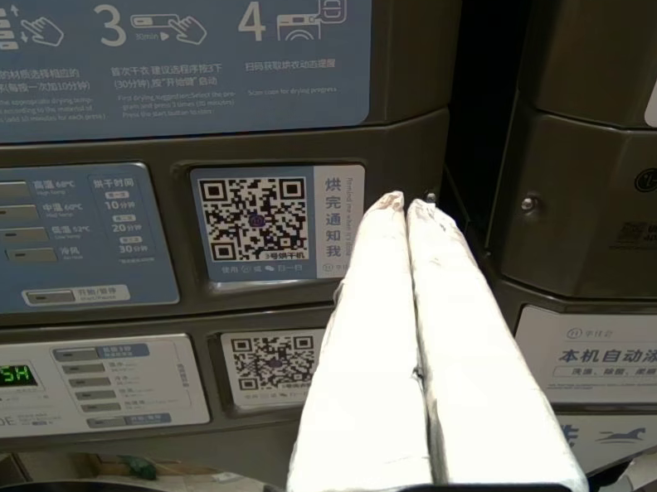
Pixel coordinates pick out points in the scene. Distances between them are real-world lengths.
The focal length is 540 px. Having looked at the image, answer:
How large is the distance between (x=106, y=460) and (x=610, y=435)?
18.15 inches

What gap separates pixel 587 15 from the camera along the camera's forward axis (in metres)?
0.277

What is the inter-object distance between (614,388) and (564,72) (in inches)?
10.93

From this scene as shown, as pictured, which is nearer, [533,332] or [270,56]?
[270,56]

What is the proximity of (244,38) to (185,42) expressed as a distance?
0.028 m

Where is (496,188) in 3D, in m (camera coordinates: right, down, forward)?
(0.116, -0.040, 0.376)

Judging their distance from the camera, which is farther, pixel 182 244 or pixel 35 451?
pixel 35 451

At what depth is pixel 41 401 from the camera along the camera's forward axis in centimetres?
41.4

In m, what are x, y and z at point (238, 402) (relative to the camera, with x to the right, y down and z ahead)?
(-0.073, 0.125, 0.439)

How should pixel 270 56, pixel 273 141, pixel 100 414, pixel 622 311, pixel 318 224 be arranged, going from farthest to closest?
pixel 100 414, pixel 622 311, pixel 318 224, pixel 273 141, pixel 270 56

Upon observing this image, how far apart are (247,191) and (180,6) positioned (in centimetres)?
10.5

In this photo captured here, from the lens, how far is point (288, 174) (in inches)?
12.31

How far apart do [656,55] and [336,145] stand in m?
0.173

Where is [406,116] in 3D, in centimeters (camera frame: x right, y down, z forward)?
(4.4, -7.3, 30.5)

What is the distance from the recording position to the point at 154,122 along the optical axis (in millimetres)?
285

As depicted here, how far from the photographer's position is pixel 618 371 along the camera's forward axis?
1.400ft

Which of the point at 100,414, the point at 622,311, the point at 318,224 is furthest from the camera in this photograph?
the point at 100,414

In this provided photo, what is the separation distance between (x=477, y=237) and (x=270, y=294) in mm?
164

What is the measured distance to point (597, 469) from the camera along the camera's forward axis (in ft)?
1.702

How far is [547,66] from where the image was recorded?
303 millimetres

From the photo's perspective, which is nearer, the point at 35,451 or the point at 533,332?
the point at 533,332

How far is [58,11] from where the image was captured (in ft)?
0.816

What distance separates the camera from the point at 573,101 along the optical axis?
304 millimetres
